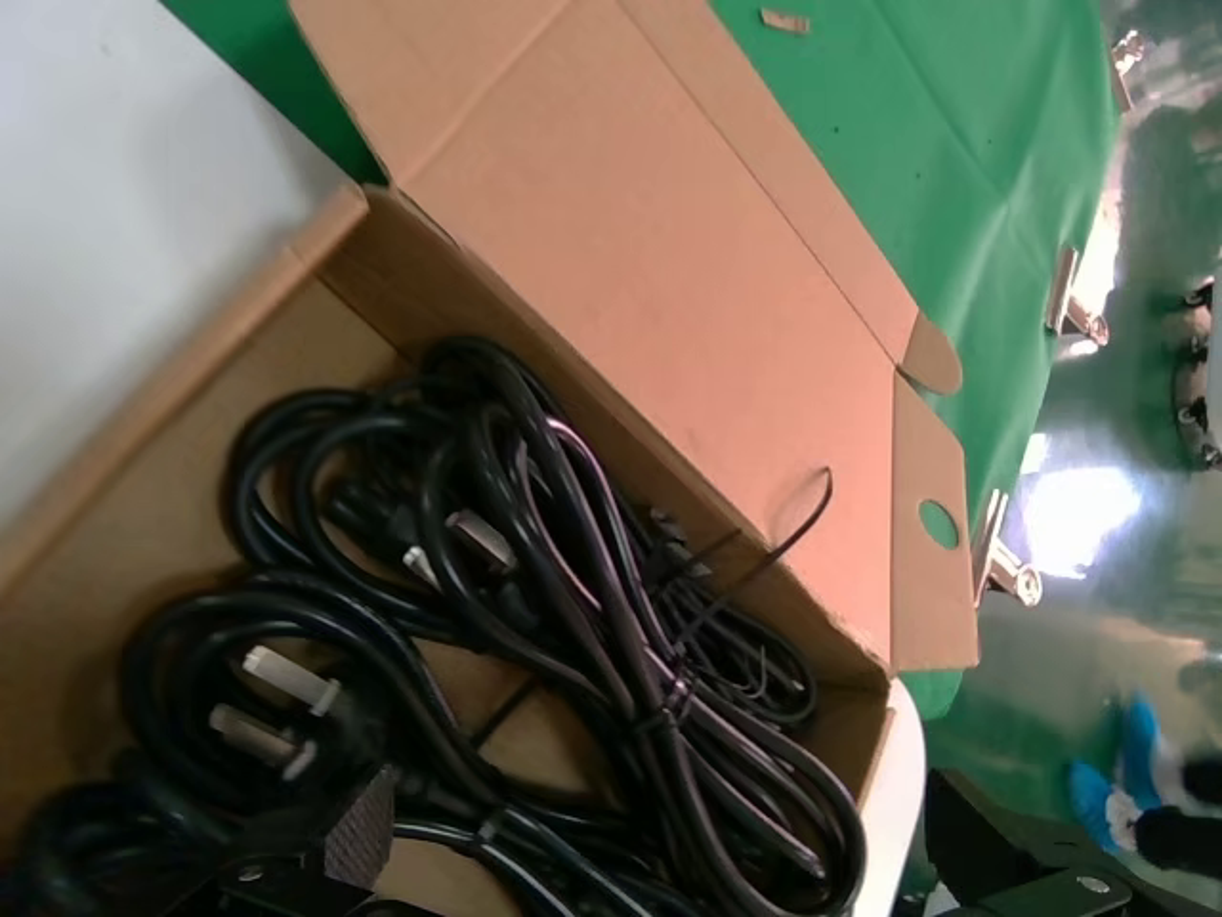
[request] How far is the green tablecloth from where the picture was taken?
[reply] From the lens, the green tablecloth is about 46.6 cm away.
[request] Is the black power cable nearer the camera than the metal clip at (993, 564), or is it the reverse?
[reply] Checking the black power cable against the metal clip at (993, 564), the one with less depth is the black power cable.
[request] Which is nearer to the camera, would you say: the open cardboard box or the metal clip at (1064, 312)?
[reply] Comparing the open cardboard box with the metal clip at (1064, 312), the nearer to the camera is the open cardboard box.
